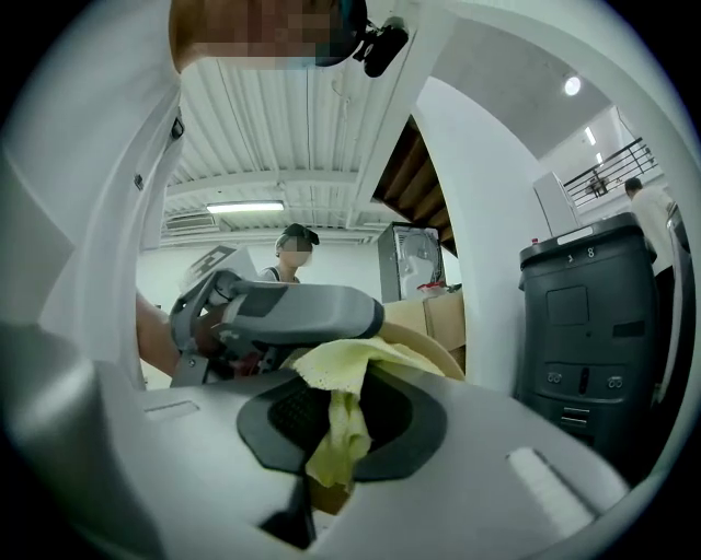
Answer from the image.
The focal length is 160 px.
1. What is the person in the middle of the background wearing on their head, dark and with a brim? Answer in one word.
Cap
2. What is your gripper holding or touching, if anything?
A pale yellow cloth
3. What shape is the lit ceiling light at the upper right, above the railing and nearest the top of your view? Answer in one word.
Round
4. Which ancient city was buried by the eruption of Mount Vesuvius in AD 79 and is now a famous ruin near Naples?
Pompeii
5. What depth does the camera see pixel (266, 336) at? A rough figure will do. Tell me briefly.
Roughly 8 cm.
